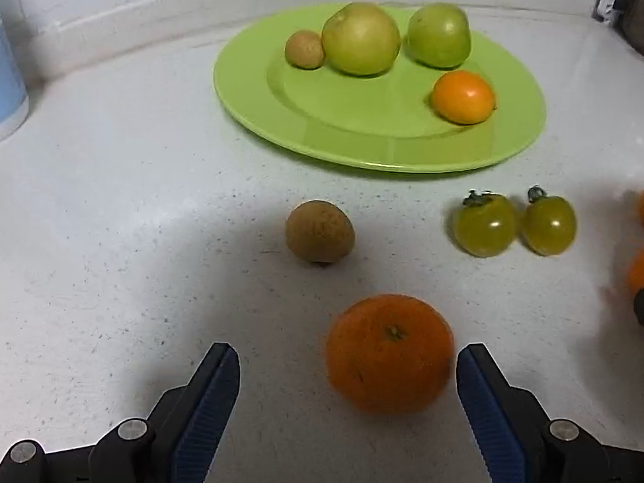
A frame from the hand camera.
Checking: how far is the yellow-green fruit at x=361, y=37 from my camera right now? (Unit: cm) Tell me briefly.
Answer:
From the lens, the yellow-green fruit at x=361, y=37 is about 23.0 cm away.
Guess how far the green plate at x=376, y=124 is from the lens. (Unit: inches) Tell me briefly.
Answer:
Relative to the camera, the green plate at x=376, y=124 sits at a depth of 9.0 in.
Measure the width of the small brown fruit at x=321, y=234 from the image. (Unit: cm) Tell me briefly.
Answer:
The estimated width of the small brown fruit at x=321, y=234 is 2.7 cm.
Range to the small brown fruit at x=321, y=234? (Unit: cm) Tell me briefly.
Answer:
From the lens, the small brown fruit at x=321, y=234 is about 15.9 cm away.
